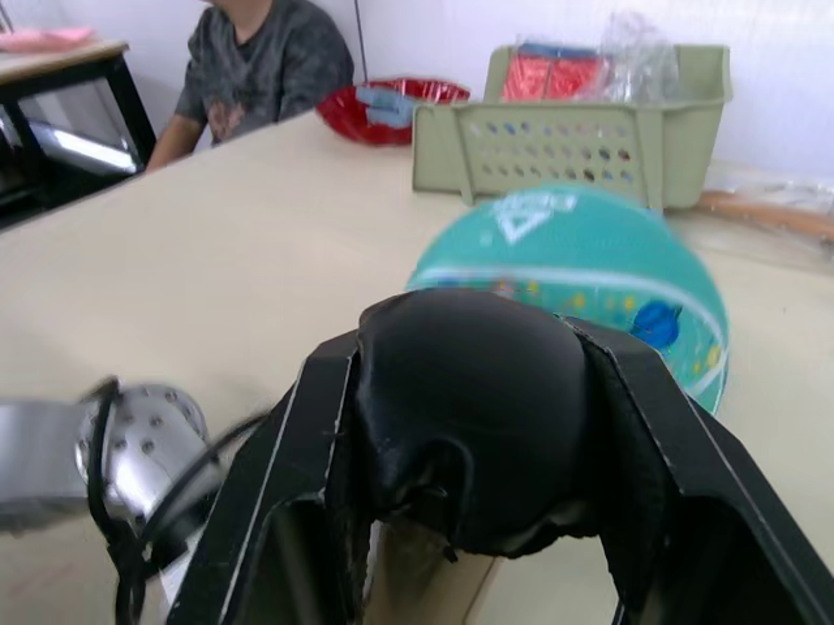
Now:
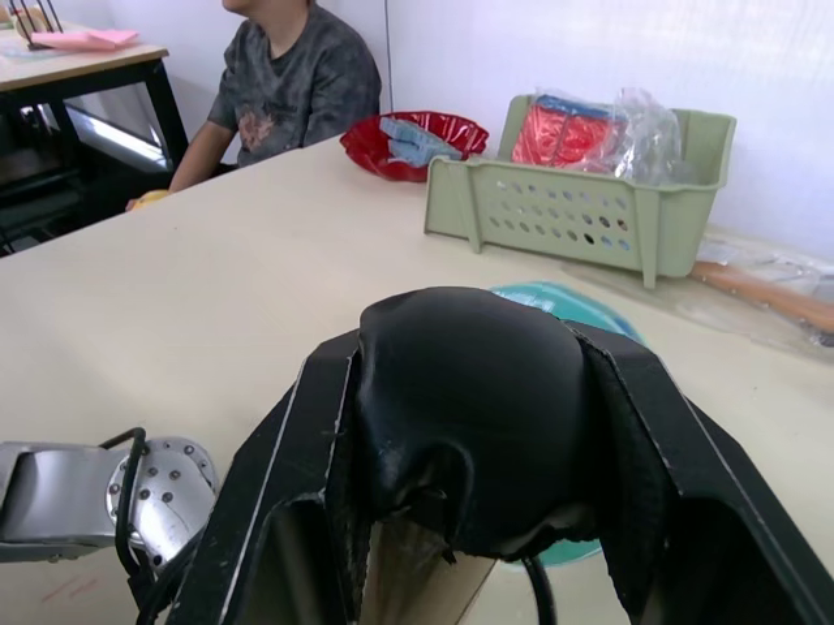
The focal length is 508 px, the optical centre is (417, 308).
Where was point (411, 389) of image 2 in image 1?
on the gripper
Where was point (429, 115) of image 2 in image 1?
[405, 81]
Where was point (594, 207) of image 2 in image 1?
[593, 140]
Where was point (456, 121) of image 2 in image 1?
[435, 85]
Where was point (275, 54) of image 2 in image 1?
[241, 39]
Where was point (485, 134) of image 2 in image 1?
[466, 94]
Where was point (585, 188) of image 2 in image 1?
[582, 119]
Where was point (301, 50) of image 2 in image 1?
[268, 31]
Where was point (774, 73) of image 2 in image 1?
out of view
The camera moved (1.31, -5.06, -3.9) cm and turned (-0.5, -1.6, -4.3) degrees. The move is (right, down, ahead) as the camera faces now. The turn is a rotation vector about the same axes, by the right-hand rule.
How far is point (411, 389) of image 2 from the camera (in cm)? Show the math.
Match in image 1: it moves with the camera, so can't triangulate
Estimated depth ≈ 6.5 cm
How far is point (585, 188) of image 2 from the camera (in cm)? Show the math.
Match in image 1: (582, 119)
Lens distortion: small
Corrected for the turn = (582, 119) rotated by (0.5, 1.6, 4.3) degrees = (612, 126)
Shift in y = 126 − 188 = -62 px
Pixels from centre = 126 − 308 = -182 px
Depth = (focal length × move down − pixels from centre × move ahead) / shift = (508 × (-5.06) − (-182) × (-3.9)) / (-62) = (-2570.48 − 709.8) / (-62) = -3280.28 / (-62) = 52.9 cm
